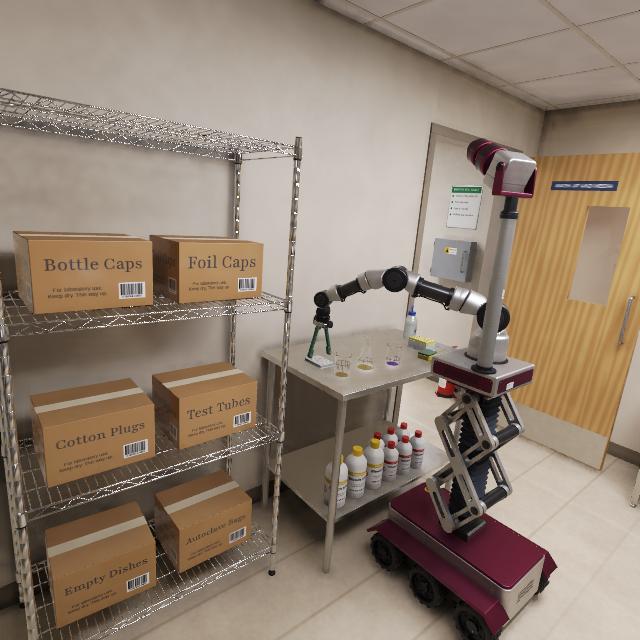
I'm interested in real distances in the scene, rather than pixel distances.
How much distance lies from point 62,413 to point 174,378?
40.7cm

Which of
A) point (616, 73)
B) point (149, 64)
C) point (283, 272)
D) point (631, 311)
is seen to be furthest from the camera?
point (631, 311)

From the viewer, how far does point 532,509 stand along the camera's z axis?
8.098ft

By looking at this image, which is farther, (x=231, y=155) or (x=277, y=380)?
(x=277, y=380)

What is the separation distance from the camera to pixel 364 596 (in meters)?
1.817

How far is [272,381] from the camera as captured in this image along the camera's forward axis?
2.124 metres

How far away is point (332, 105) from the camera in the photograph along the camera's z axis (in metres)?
2.040

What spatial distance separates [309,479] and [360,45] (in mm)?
2127

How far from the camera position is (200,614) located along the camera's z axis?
5.509 ft

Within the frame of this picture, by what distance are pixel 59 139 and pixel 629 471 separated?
373.4cm

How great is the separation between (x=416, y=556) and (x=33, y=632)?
4.453ft

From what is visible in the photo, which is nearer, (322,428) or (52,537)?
(52,537)

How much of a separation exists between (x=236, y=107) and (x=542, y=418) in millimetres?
2912

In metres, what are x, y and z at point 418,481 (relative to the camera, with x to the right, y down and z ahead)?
(0.608, 0.996, 2.645)

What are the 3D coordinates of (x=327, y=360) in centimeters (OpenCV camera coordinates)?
(3.5, 18.8, 199.4)

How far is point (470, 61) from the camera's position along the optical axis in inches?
94.56

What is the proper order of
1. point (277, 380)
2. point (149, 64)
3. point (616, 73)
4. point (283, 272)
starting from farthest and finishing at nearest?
point (616, 73), point (277, 380), point (283, 272), point (149, 64)

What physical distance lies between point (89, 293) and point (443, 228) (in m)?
3.463

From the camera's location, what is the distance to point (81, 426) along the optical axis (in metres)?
1.302

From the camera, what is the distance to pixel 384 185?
2.383 m

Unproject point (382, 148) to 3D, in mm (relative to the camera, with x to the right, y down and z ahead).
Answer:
(336, -923, 2308)

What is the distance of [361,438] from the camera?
2564 mm

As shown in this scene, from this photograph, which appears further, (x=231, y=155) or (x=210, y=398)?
(x=231, y=155)
